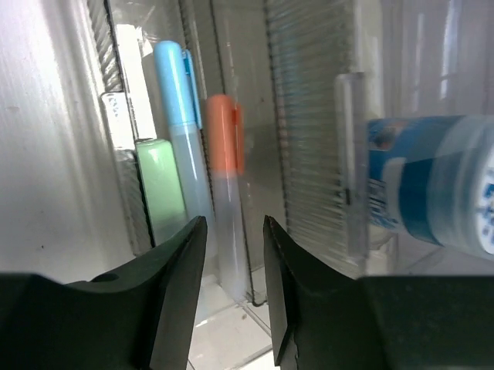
> The light-blue marker at (174, 85): how far in front of the fingers, along the direction the hand points? Tell me briefly.
5.0 cm.
> Left or right of the claw is the light-blue marker at (174, 85)? Tell me briefly.
From what I can see, left.
> I want to know the distance between the gripper fingertips and the grey orange-tipped marker at (224, 139). Tell me briefly.
Estimated at 6.2 cm.
